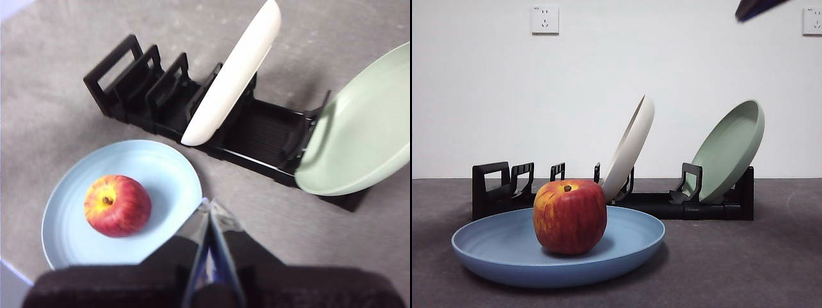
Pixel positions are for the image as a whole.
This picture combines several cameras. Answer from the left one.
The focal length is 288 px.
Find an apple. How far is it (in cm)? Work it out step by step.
Location: (118, 205)
Endpoints: (84, 206), (151, 206)
Size in the image = 151 - 84 = 67 px
Physical size ≈ 7.3 cm
Depth = focal length × physical size / size in the image = 288 × 7.3 / 67 = 31.4 cm
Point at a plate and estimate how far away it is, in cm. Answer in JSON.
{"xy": [163, 176], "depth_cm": 39.8}
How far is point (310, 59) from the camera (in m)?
0.507
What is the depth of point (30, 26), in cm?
67.1
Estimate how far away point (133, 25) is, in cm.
62.9
